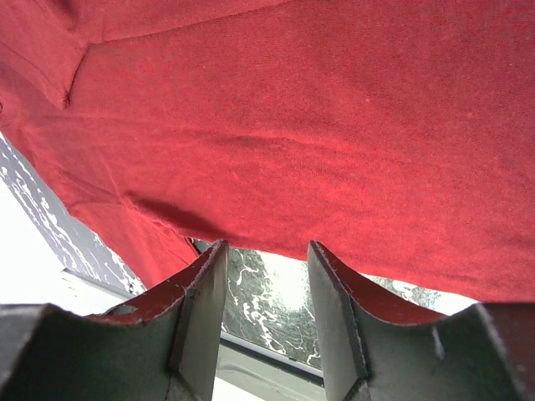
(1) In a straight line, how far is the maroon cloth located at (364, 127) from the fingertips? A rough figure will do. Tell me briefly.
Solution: The maroon cloth lies roughly 10 cm from the fingertips.
